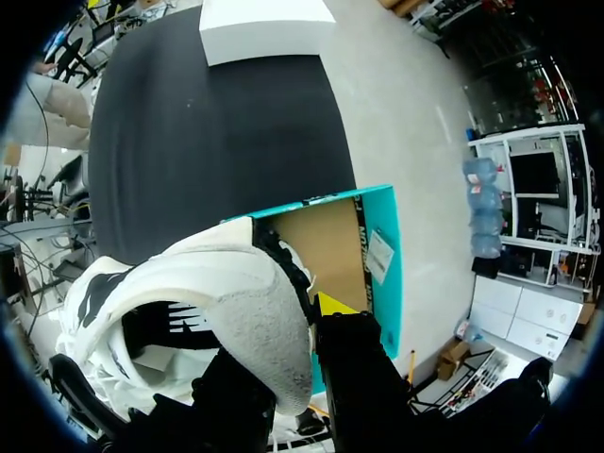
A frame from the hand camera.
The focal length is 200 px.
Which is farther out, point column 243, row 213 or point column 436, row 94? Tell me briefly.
It would be point column 436, row 94.
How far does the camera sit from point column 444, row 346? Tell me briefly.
1.87 m.
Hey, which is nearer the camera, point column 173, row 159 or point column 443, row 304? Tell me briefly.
Looks like point column 173, row 159.
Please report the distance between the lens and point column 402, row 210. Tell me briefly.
The depth is 1.45 m.
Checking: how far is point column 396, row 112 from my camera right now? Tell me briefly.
Point column 396, row 112 sits about 1.39 m away.
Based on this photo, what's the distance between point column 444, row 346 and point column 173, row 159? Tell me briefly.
About 3.30 m, straight-line.
